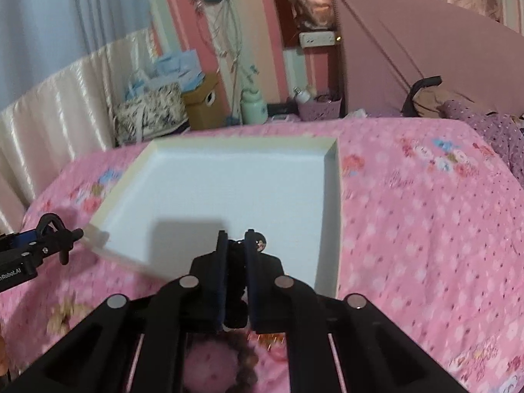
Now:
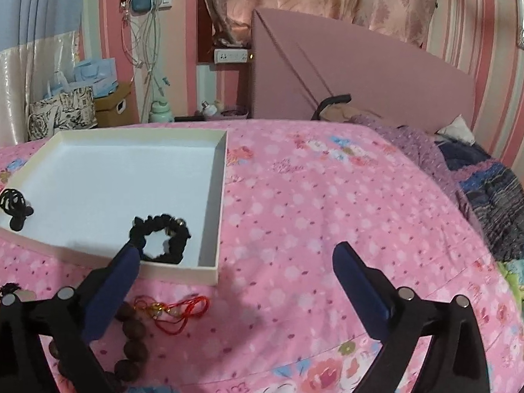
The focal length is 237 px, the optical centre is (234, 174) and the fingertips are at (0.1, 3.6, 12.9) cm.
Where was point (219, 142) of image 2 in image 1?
[329, 151]
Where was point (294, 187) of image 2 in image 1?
[405, 206]
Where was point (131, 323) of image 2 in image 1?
[246, 352]
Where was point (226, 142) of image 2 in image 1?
[337, 152]
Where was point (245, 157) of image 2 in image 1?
[356, 168]
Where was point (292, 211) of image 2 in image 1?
[403, 235]
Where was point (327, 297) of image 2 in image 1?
[422, 329]
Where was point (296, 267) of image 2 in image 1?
[402, 298]
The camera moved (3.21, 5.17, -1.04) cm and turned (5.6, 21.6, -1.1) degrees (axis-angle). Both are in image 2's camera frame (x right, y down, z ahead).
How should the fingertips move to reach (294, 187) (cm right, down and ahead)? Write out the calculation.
Match in image 1: (405, 206)
Lens distortion: too large to triangulate
Depth by eye ≈ 30.2 cm
Right of the camera ≈ 7.8 cm
Down from the camera ≈ 1.7 cm
From the fingertips = (right, down, depth) - fingertips = (7.8, 1.7, 30.2) - (0.1, 3.6, 12.9) = (7.7, -1.9, 17.3) cm
Is that point where the fingertips would close? no
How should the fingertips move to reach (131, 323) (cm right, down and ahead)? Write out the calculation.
Match in image 1: (246, 352)
Lens distortion: too large to triangulate
Depth by eye ≈ 14.8 cm
Right of the camera ≈ -8.2 cm
Down from the camera ≈ 11.9 cm
From the fingertips = (right, down, depth) - fingertips = (-8.2, 11.9, 14.8) - (0.1, 3.6, 12.9) = (-8.3, 8.3, 1.9) cm
Is that point where the fingertips would close? no
